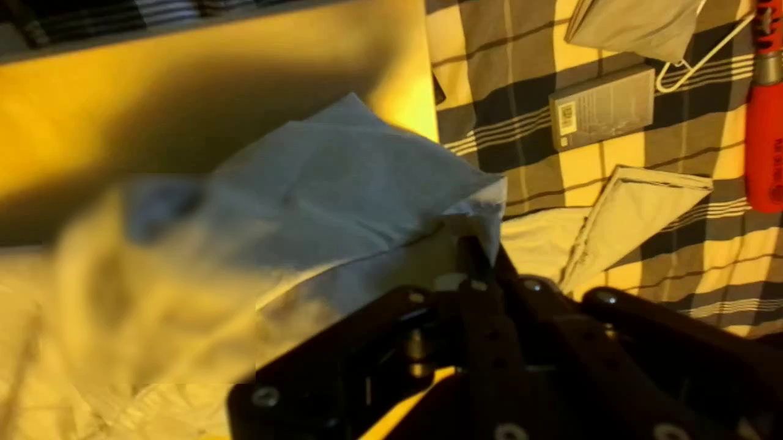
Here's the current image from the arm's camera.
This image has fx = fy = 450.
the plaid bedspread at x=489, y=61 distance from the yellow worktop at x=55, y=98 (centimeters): 60.1
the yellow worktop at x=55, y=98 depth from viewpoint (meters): 0.288
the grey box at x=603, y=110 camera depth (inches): 31.0
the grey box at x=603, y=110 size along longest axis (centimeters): 18.1
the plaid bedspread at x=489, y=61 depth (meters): 0.725
